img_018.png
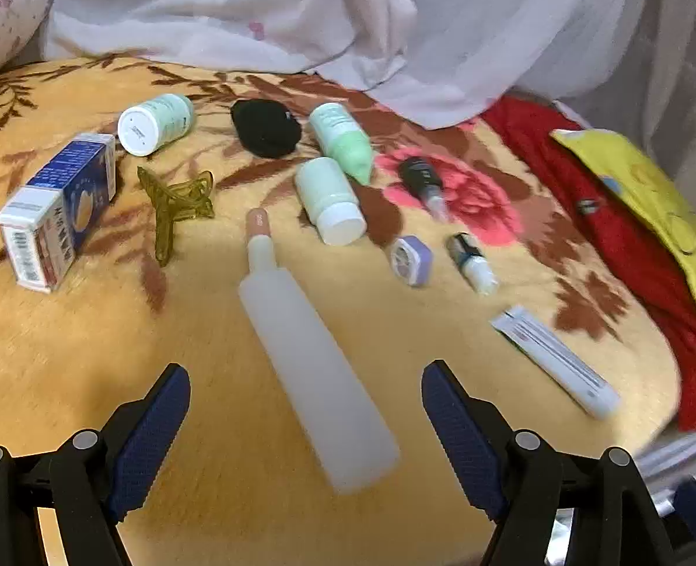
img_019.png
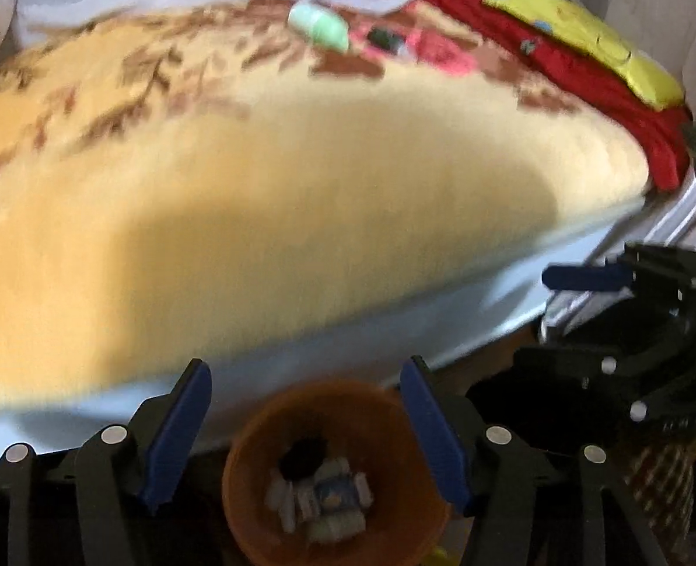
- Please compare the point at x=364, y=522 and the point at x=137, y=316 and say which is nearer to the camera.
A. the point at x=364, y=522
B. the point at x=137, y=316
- B
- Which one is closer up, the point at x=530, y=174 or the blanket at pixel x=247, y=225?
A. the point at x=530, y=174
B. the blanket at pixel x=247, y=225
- B
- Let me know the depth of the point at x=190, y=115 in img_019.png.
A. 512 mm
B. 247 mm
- B
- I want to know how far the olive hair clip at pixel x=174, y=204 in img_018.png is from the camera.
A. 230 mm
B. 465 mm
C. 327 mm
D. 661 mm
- A
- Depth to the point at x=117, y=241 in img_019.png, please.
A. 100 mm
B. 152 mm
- B
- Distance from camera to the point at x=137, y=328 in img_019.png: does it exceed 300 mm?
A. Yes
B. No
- B
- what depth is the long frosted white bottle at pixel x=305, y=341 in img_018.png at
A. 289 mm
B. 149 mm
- B
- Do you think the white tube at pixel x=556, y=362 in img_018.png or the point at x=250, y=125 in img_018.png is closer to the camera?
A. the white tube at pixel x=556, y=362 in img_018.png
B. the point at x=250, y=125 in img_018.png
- A
